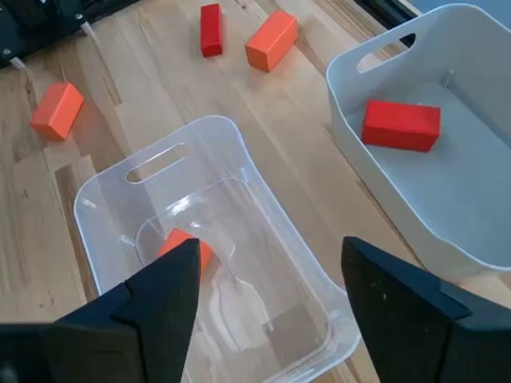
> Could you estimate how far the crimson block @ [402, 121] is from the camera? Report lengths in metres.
0.295 m, roughly.
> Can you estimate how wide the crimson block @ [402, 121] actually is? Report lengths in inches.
I'd put it at 1.6 in.
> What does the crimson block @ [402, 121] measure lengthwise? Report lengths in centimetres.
I'd put the crimson block @ [402, 121] at 6.2 cm.
